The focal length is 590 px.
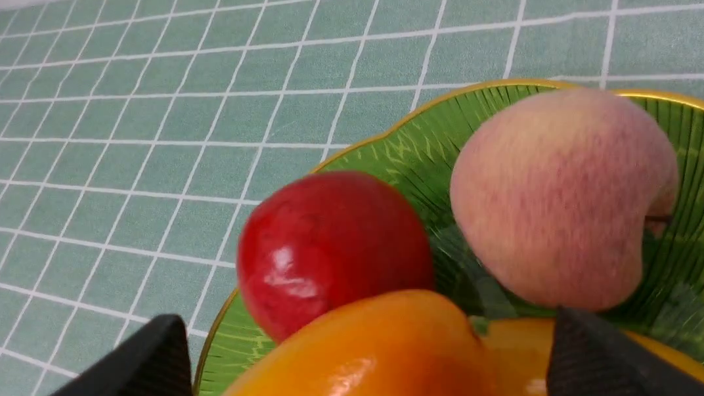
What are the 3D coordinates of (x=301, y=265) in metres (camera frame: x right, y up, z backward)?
(-0.019, -0.025, -0.223)

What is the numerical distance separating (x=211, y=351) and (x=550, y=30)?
245mm

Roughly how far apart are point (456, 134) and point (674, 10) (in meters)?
0.13

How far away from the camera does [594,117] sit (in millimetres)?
204

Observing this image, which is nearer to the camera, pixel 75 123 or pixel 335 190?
pixel 335 190

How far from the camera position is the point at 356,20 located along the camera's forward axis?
40.7 cm

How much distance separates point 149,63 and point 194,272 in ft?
0.70

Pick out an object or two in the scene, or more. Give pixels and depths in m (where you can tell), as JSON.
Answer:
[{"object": "fruit", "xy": [368, 367]}, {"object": "pinkish peach", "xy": [559, 195], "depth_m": 0.198}]

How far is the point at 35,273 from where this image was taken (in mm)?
417

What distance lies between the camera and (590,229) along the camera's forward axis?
19.3cm

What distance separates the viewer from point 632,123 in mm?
201

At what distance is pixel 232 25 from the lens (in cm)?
46.5

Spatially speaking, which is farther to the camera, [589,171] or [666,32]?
[666,32]

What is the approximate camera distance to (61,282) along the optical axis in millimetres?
401

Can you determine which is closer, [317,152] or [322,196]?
[322,196]

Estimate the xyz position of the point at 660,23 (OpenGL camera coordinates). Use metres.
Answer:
(0.155, 0.088, -0.302)

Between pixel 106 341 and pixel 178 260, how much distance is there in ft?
0.21

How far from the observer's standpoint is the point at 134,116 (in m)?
0.46
